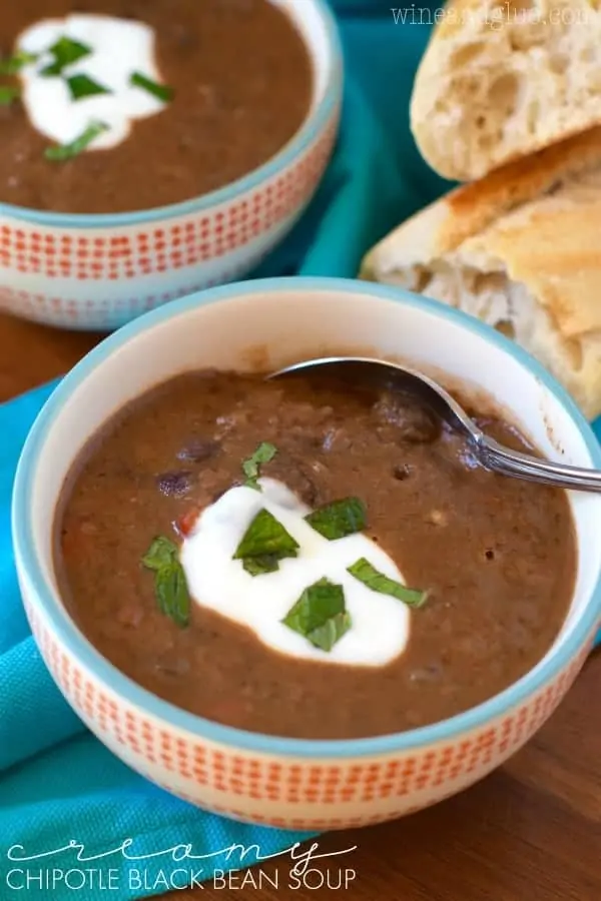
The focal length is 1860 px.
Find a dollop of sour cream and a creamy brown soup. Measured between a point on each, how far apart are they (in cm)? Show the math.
Dollop of sour cream: pixel (291, 579), depth ≈ 42.3 cm
Creamy brown soup: pixel (325, 464), depth ≈ 45.3 cm
Gap in the image plane ≈ 2.7 cm
Depth gap = 45.3 − 42.3 = 3.0 cm
Distance = √(gap in the image plane² + depth gap²) = √(2.7² + 3.0²) = 4.0 cm
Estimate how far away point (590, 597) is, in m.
0.413
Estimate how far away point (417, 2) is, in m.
0.621
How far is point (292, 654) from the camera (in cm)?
41.0
